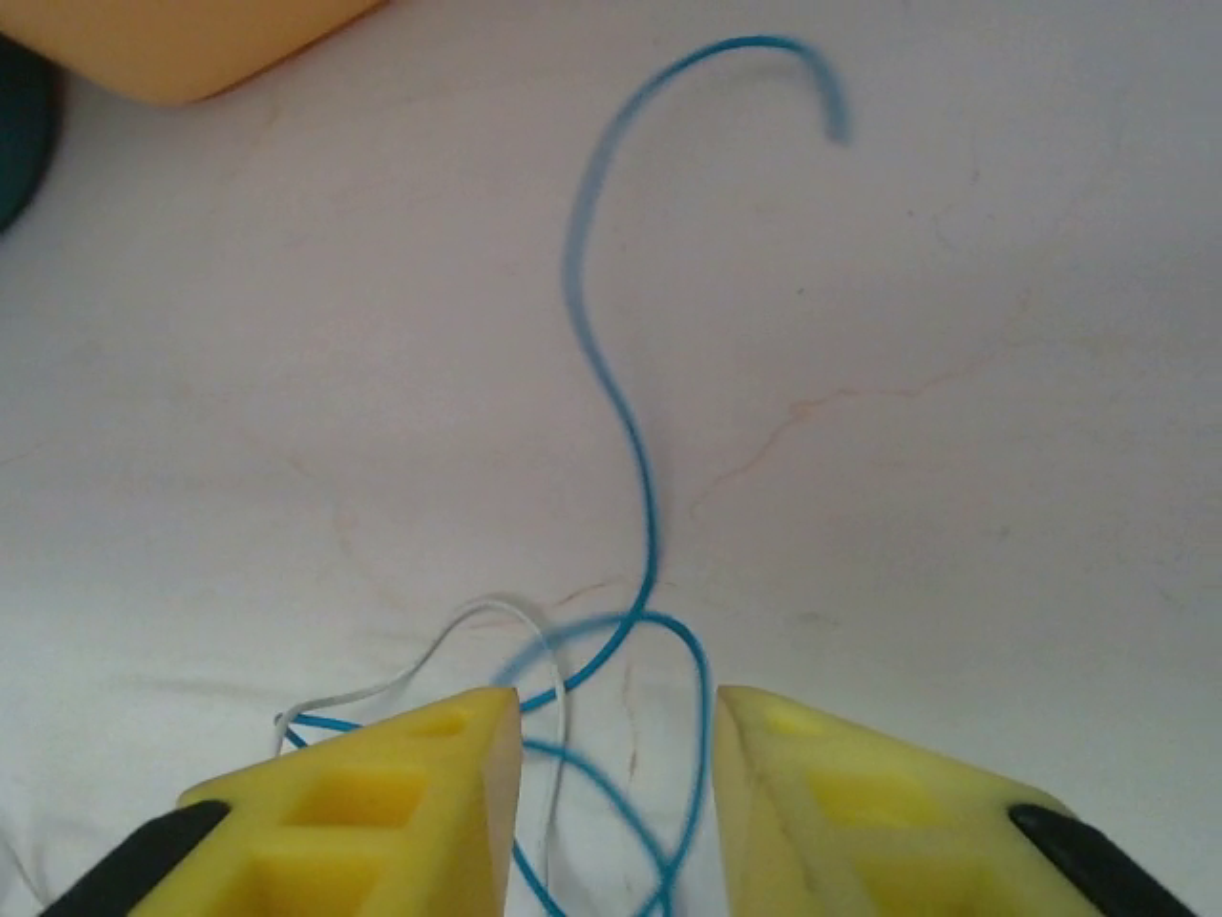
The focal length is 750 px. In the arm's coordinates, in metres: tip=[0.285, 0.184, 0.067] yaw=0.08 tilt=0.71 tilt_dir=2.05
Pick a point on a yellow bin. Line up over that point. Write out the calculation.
Yellow bin: at (163, 52)
Going straight down, the gripper lands at: (704, 680)
Error right in the image ≈ -0.126 m
Error up in the image ≈ 0.146 m
Image right, in the arm's axes = (cos(yaw), sin(yaw)) = (cos(0.08), sin(0.08)) = (0.997, 0.080)
Image up, in the arm's axes = (-sin(yaw), cos(yaw)) = (-0.080, 0.997)
Move = error right · image right + error up · image up = -0.126 · (0.997, 0.080) + 0.146 · (-0.080, 0.997) = (-0.137, 0.135) m
Goal = tip + move = (0.285, 0.184) + (-0.137, 0.135) = (0.148, 0.319) m
Distance to move = √((-0.137)² + 0.135²) = 0.192 m
Lined up before moving (within 0.02 m)? 0.192 ≥ 0.02, so no
